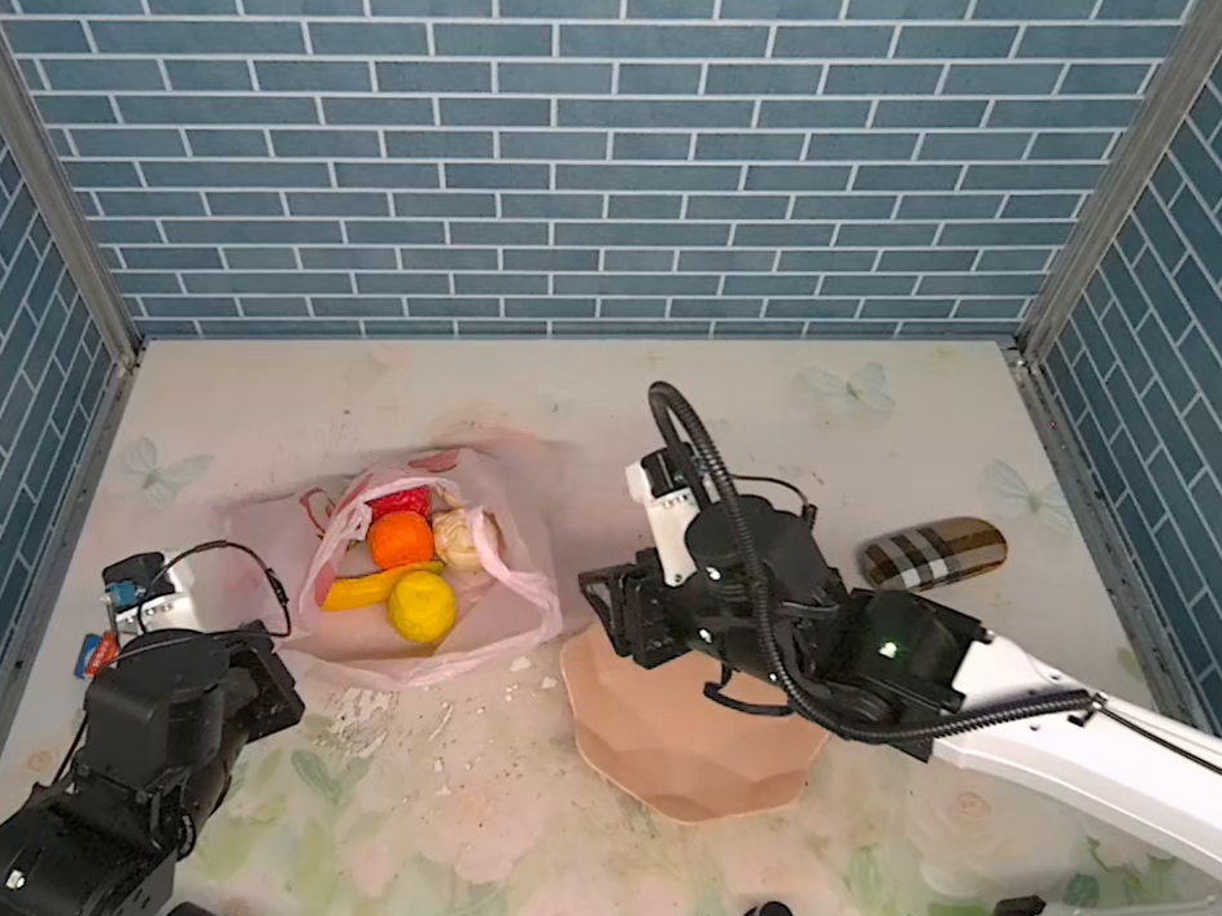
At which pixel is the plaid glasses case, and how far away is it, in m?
(930, 553), 0.992 m
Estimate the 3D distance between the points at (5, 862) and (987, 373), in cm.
116.1
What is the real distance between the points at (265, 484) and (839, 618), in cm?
71.2
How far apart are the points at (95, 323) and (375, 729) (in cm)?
65.9
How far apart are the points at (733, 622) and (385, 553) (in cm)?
49.6
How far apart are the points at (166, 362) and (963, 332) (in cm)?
104.8
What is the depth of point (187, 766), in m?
0.52
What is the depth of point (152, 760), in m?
0.50
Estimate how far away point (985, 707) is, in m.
0.50
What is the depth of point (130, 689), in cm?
49.0
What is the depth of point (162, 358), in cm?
123.1
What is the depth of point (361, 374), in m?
1.22
